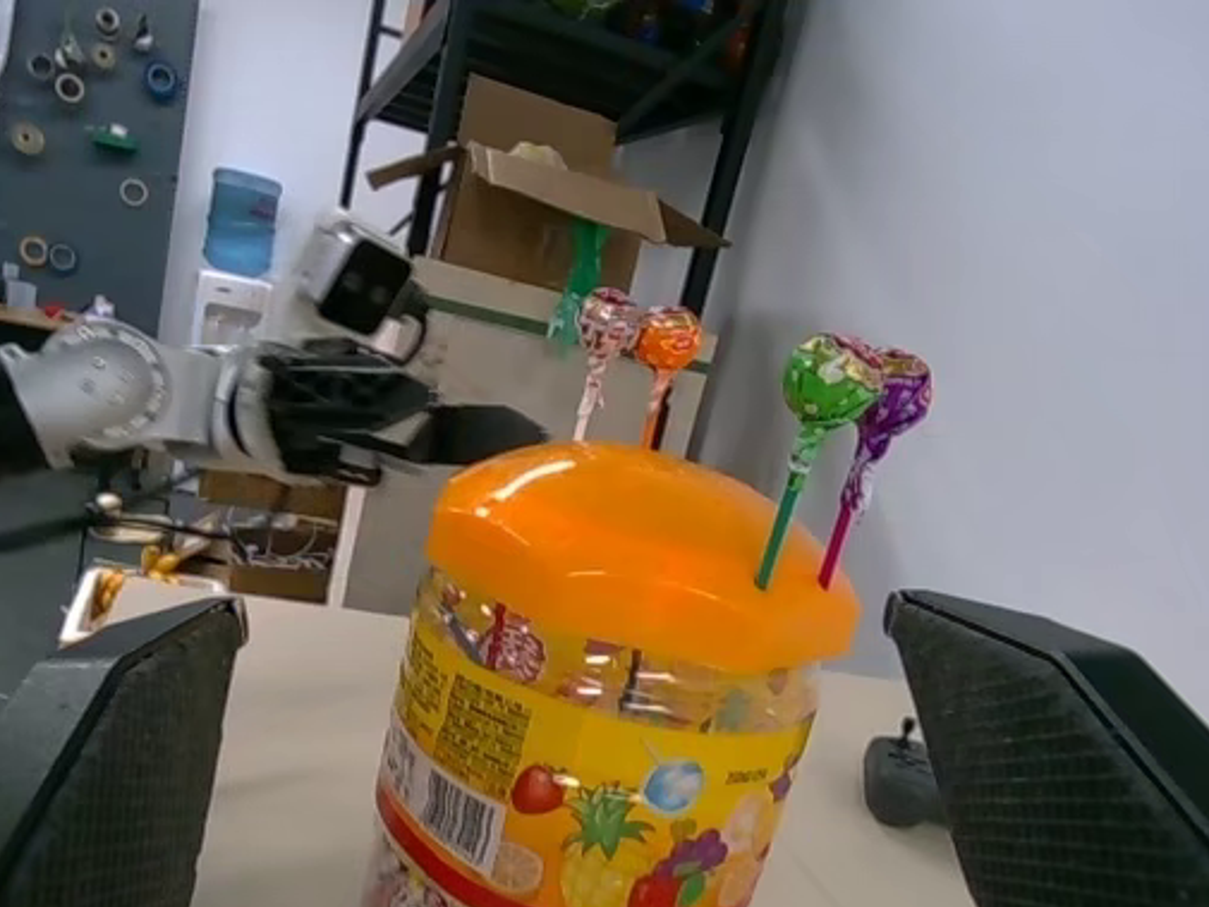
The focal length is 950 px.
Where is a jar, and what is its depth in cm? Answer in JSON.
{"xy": [604, 716], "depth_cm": 28.5}
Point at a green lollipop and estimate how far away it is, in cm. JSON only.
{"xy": [834, 381], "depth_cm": 27.2}
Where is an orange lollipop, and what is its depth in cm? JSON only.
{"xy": [669, 348], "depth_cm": 38.8}
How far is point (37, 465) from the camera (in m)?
0.410
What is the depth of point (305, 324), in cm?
42.4
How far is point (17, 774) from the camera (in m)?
0.064
